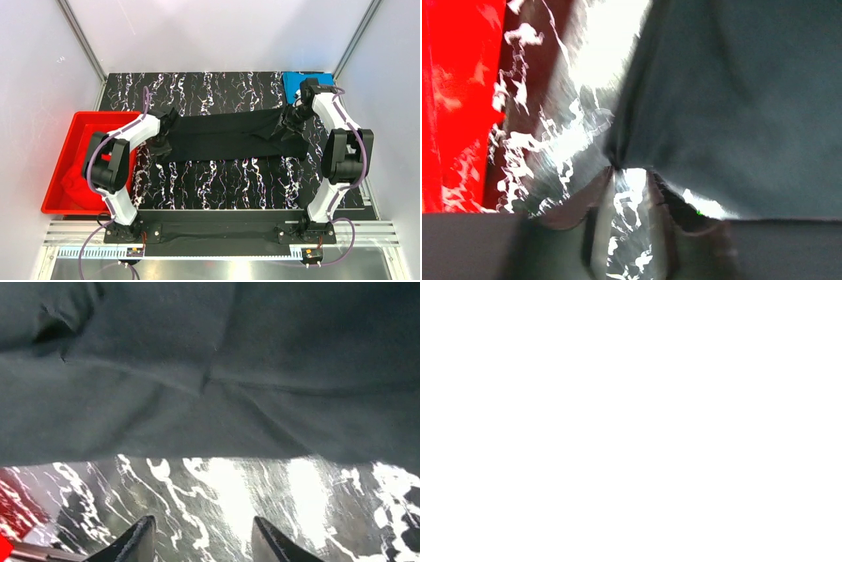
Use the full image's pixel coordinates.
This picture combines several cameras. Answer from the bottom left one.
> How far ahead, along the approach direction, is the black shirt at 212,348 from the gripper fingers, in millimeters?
about 80 mm
